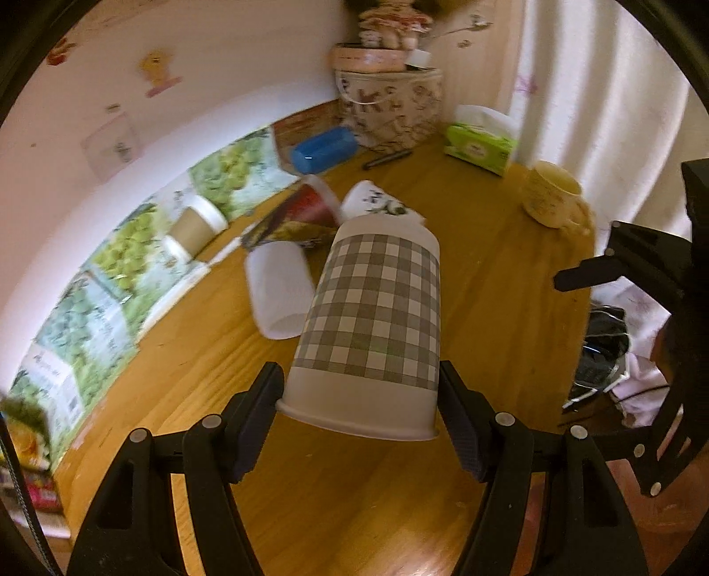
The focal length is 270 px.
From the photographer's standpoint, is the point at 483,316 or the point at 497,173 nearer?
the point at 483,316

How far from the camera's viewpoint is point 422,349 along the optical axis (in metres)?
0.090

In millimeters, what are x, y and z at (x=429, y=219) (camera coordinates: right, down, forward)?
(102, -106, 357)

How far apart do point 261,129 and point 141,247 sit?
25.6 centimetres

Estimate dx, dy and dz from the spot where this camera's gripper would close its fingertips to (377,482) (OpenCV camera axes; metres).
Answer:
(0.019, 0.124, 0.062)

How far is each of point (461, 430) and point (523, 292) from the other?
27.6cm

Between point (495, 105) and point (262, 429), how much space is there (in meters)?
0.610

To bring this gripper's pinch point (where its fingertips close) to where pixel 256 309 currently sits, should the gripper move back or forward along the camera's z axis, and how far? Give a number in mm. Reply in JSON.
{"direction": "forward", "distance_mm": 112}

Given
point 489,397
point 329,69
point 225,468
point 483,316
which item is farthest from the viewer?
point 329,69

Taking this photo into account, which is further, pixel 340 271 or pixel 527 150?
pixel 527 150

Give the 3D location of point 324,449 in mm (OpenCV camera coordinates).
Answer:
(-27, 135, 210)

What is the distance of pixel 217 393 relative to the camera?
239mm

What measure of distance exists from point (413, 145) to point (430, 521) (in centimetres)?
57.9

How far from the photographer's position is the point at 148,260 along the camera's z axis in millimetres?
321

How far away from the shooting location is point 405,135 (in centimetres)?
43.5

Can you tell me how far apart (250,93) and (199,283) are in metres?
0.290

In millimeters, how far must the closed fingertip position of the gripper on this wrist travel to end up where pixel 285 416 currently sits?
140

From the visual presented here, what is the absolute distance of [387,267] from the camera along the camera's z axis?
0.321 feet

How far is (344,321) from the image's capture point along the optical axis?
0.293ft

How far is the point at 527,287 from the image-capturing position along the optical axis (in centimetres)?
29.1

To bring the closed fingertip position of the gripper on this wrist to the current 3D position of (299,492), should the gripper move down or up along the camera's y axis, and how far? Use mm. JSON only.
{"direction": "down", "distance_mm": 136}

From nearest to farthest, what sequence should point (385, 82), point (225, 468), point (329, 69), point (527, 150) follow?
point (225, 468)
point (385, 82)
point (329, 69)
point (527, 150)

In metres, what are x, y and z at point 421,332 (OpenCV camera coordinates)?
(0.023, 0.012, 0.092)

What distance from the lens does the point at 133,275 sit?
0.308 m

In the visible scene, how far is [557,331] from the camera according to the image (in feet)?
0.840

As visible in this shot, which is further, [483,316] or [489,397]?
[483,316]

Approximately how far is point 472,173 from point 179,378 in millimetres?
545
